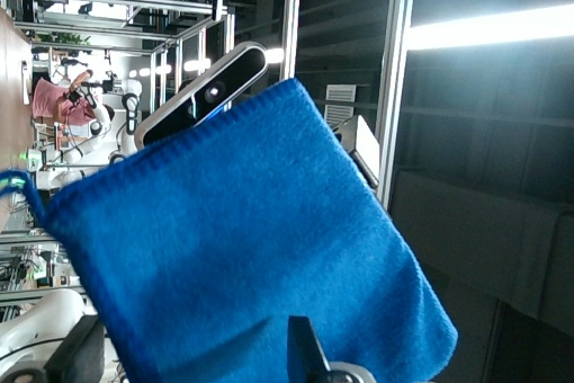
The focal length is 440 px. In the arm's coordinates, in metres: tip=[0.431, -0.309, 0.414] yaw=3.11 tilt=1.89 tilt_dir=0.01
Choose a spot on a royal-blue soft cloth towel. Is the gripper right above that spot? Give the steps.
Royal-blue soft cloth towel: at (241, 270)
Spot straight below the gripper: (195, 351)
Gap right in the image ~ 0.004 m
Gap up in the image ~ -0.030 m (as if seen from straight overhead; perspective puts the point's pixel above the landing spot)
Image right, in the arm's axes = (cos(yaw), sin(yaw)) = (cos(3.11), sin(3.11)) = (-1.000, 0.032)
Image up, in the arm's axes = (-sin(yaw), cos(yaw)) = (-0.032, -1.000)
Move = gap right * image right + gap up * image up = 0.004 * (-1.000, 0.032) + (-0.030) * (-0.032, -1.000) = (-0.003, 0.030) m
Target = tip + move = (0.431, -0.309) + (-0.003, 0.030) = (0.428, -0.279) m
Distance to move = sqrt((-0.003)**2 + 0.030**2) = 0.030 m
Lined up (within 0.02 m)? 0.030 >= 0.02, so no
